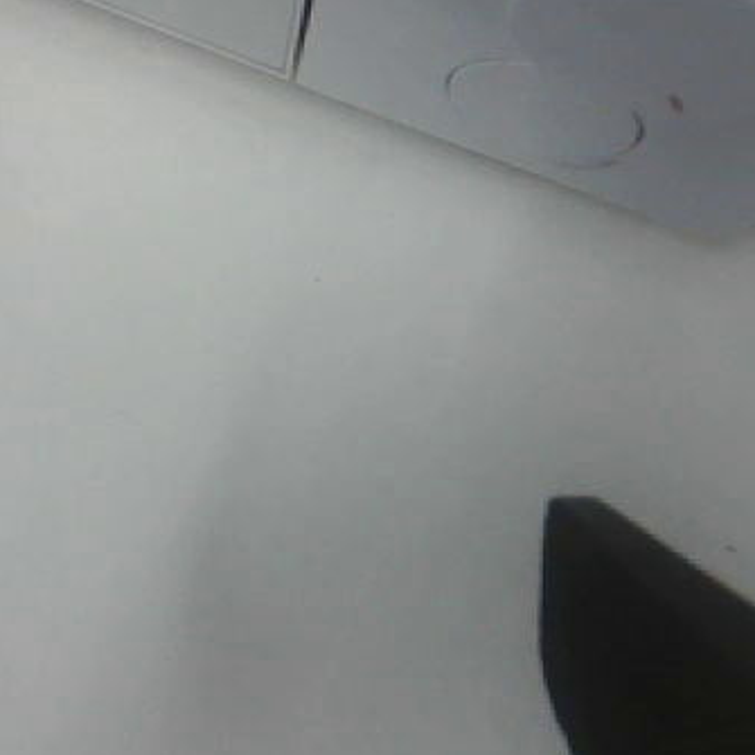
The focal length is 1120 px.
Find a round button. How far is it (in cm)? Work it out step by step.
Position in the image: (517, 116)
Edge pixels: (450, 96), (641, 139)
Apparent size = √((641 − 450)² + (139 − 96)²) = 196 px
True size ≈ 3.4 cm
Distance = focal length × true size / apparent size = 1120 × 3.4 / 196 = 19.4 cm
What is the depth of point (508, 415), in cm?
24.0
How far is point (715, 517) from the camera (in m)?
0.236
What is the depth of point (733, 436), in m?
0.240
